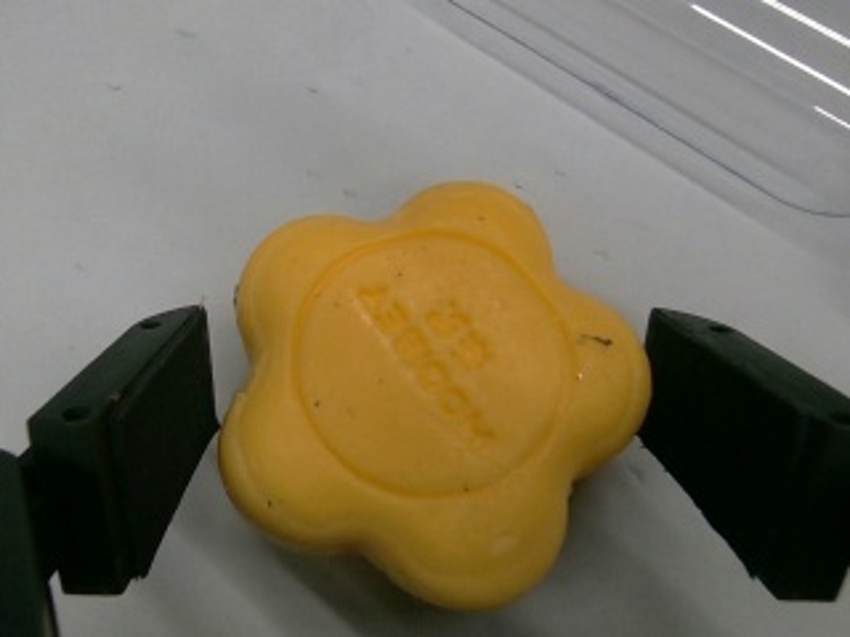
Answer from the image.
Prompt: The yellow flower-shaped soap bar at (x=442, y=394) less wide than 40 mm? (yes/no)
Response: no

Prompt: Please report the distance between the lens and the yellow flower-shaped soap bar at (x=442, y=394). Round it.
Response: 0.08 m

